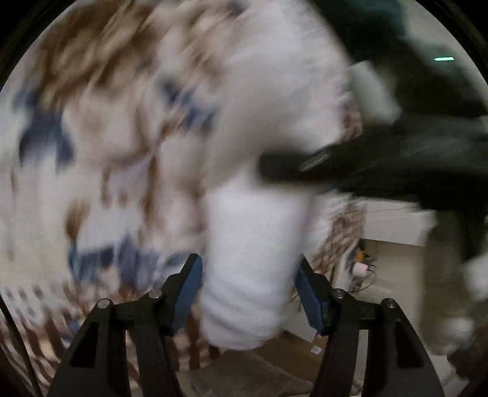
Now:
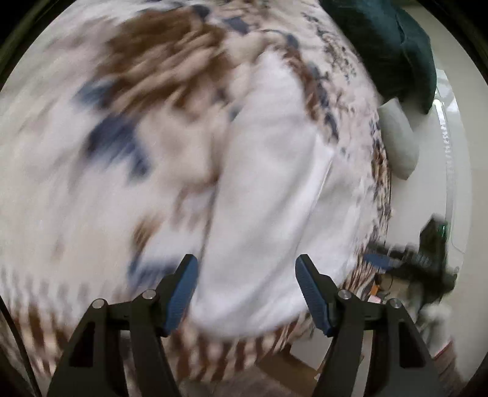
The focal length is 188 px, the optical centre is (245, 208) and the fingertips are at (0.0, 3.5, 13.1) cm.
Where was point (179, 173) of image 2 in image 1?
[102, 152]
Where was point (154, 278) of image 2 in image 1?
[94, 266]
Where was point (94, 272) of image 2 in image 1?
[41, 269]
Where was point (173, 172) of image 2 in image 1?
[96, 153]
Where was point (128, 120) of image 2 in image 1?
[54, 112]
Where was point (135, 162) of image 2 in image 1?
[61, 150]
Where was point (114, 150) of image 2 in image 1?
[42, 143]
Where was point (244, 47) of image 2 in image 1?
[176, 11]
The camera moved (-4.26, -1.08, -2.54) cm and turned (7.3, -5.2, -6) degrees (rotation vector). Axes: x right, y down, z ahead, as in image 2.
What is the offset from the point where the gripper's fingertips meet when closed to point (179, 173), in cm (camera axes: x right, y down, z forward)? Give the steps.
In image 1: (102, 152)
Lens distortion: too large to triangulate
Depth ≈ 15.7 cm
Right of the camera ≈ -5.8 cm
Down from the camera ≈ -3.1 cm
From the fingertips = (right, down, depth) - fingertips = (-5.8, -3.1, 15.7) - (0.0, 3.5, 13.1) = (-5.8, -6.6, 2.6) cm
If I closed now, would that point be between the fingertips? no
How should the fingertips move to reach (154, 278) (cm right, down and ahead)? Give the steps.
In image 1: (94, 266)
Lens distortion: too large to triangulate
Depth ≈ 14.9 cm
Right of the camera ≈ -8.3 cm
Down from the camera ≈ 6.4 cm
From the fingertips = (right, down, depth) - fingertips = (-8.3, 6.4, 14.9) - (0.0, 3.5, 13.1) = (-8.3, 2.9, 1.8) cm
If I closed now, would that point be between the fingertips? no
